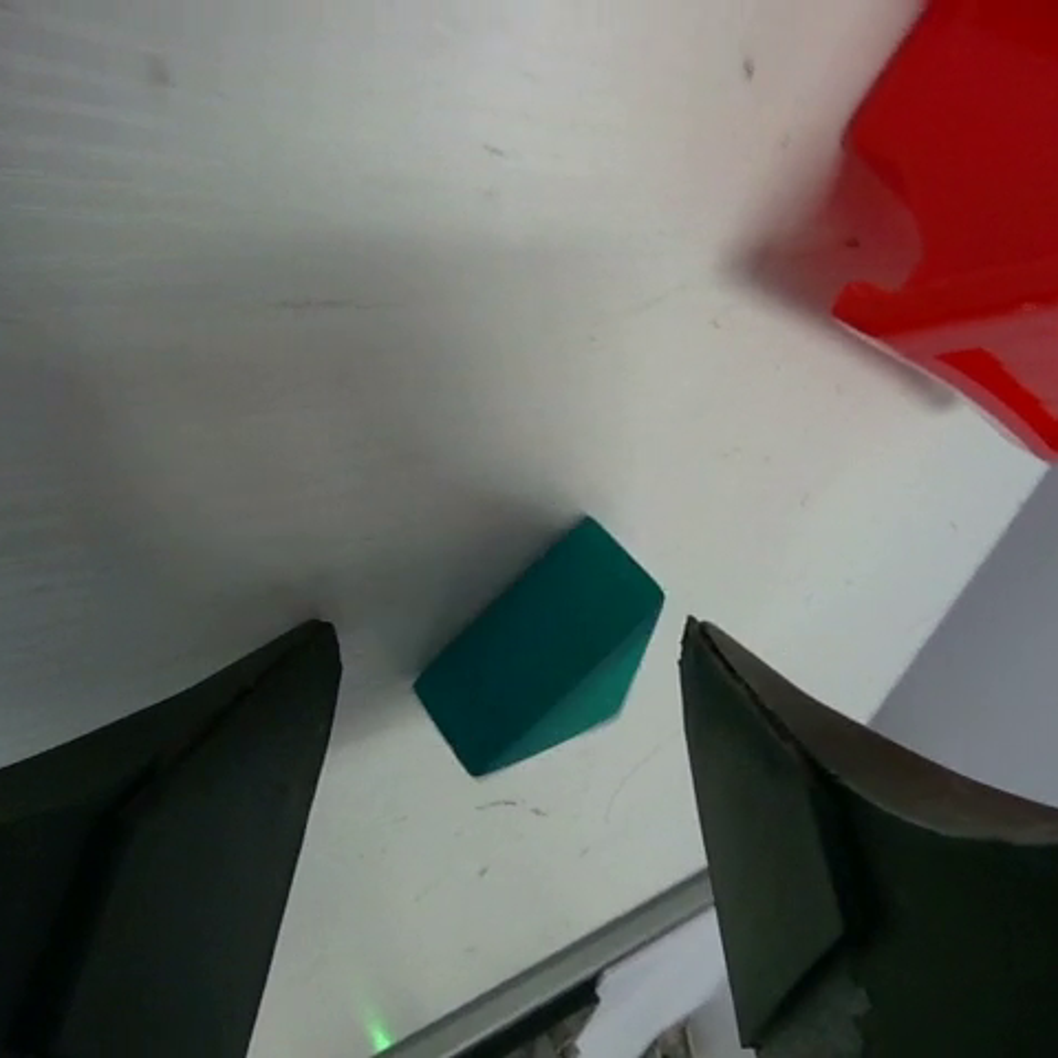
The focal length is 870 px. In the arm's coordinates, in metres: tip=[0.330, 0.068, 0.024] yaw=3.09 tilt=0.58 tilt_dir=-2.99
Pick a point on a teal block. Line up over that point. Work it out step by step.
Teal block: pixel (543, 666)
Going straight down, the gripper lands at: (457, 578)
Error right in the image ≈ 0.010 m
Error up in the image ≈ -0.016 m
Image right, in the arm's axes = (cos(yaw), sin(yaw)) = (cos(3.09), sin(3.09)) = (-0.999, 0.052)
Image up, in the arm's axes = (-sin(yaw), cos(yaw)) = (-0.052, -0.999)
Move = error right × image right + error up × image up = 0.010 × (-0.999, 0.052) + (-0.016) × (-0.052, -0.999) = (-0.009, 0.017) m
New position = tip + move = (0.330, 0.068) + (-0.009, 0.017) = (0.321, 0.085) m
Length of the move = √((-0.009)² + 0.017²) = 0.019 m
Lined up already (within 0.02 m)? 0.019 < 0.02, so yes
